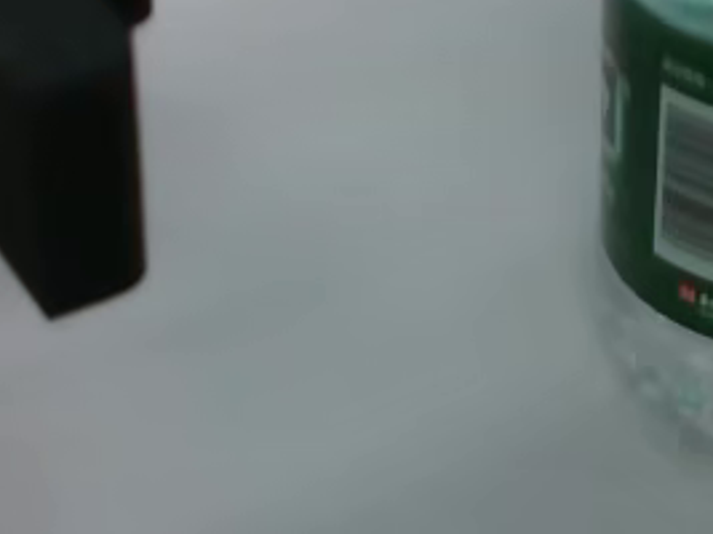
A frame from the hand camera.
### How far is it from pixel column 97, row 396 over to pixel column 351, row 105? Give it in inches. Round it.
Roughly 3 in.

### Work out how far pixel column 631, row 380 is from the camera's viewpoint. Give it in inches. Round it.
About 11 in from the camera.

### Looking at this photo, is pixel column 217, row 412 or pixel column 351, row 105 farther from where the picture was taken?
Pixel column 351, row 105 is further.

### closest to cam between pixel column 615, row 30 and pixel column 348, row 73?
The nearer one is pixel column 615, row 30.

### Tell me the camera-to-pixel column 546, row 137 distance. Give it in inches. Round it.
Roughly 13 in from the viewpoint.

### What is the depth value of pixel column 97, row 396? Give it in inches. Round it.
Its depth is about 11 in.

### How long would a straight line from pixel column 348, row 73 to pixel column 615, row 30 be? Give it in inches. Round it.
Best guess: 5 in.

